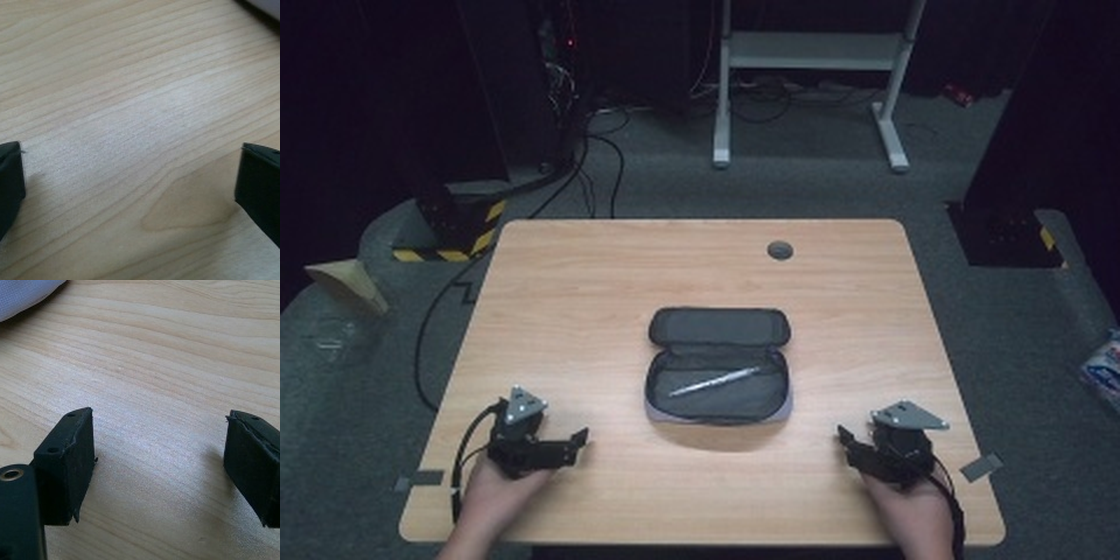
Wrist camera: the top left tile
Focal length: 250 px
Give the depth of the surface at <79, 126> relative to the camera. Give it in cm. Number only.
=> 11.3
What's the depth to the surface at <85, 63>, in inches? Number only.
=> 5.2
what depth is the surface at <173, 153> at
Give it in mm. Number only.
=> 115
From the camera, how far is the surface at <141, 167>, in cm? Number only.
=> 10.9
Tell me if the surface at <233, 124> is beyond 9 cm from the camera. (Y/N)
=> Y
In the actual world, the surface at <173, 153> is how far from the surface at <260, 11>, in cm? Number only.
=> 12.3
